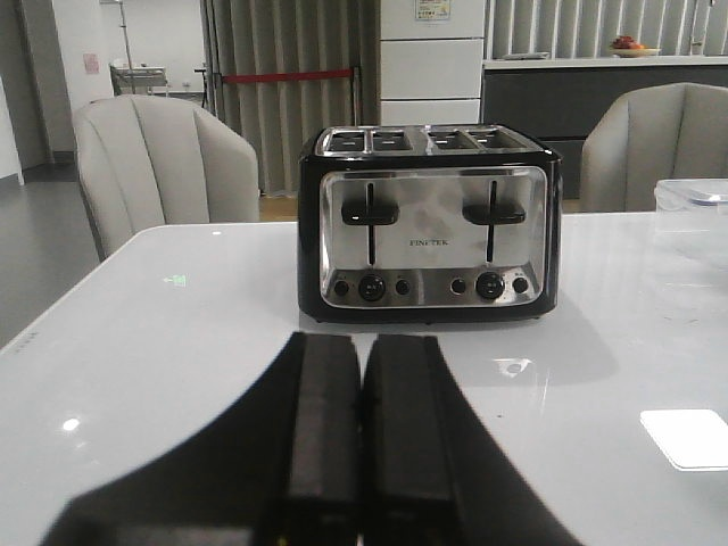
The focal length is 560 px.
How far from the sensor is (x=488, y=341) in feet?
1.79

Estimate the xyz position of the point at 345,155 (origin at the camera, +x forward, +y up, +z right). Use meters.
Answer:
(0.524, 0.087, -0.019)

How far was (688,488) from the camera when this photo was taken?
35.9 cm

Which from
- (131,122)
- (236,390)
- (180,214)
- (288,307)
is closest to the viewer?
(236,390)

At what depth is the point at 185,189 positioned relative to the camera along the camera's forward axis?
5.154 feet

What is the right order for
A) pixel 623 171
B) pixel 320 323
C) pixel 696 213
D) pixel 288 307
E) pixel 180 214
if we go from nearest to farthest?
pixel 320 323, pixel 288 307, pixel 696 213, pixel 180 214, pixel 623 171

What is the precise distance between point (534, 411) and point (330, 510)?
0.40 metres

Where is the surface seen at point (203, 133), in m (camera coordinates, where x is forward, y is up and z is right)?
(1.620, 0.330, -0.468)

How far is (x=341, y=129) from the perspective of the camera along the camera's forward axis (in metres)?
0.69

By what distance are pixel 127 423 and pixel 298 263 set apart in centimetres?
20.9

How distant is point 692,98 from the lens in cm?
164.9

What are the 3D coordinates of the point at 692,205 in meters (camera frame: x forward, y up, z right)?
(0.735, 0.055, 0.427)

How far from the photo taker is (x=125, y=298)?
25.88 inches

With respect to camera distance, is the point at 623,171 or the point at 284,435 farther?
the point at 623,171

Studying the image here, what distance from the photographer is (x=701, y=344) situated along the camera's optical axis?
53.3 cm

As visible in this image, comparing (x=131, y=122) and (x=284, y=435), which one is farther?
(x=131, y=122)

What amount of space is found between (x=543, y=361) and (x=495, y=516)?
47.0cm

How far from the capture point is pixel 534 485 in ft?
1.20

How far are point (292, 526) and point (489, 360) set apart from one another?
0.46 meters

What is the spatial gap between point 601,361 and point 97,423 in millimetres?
427

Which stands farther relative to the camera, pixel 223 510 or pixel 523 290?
pixel 523 290

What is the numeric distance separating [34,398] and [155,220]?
108.9 centimetres

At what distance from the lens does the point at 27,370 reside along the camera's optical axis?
0.51 meters
